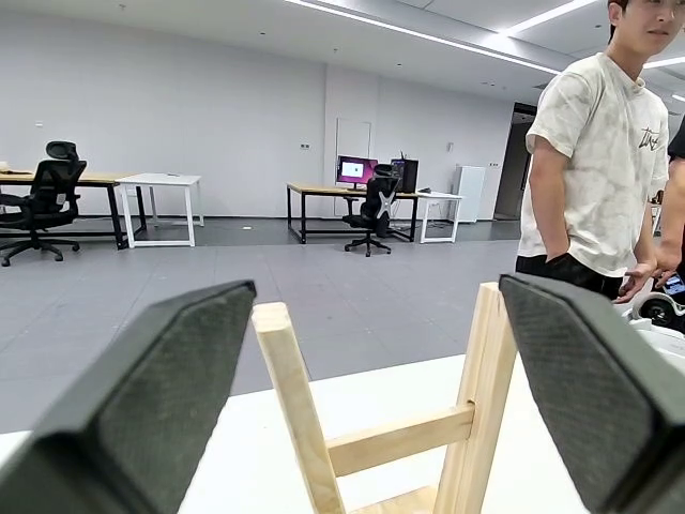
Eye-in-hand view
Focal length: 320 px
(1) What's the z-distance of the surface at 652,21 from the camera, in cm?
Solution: 78.1
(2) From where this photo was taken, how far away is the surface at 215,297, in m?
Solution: 0.077
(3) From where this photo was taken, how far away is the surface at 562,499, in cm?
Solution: 34.8
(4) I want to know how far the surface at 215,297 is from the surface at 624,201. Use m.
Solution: 1.142
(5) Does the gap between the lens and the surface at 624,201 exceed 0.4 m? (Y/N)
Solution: Y
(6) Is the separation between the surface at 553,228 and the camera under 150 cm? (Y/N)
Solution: Y
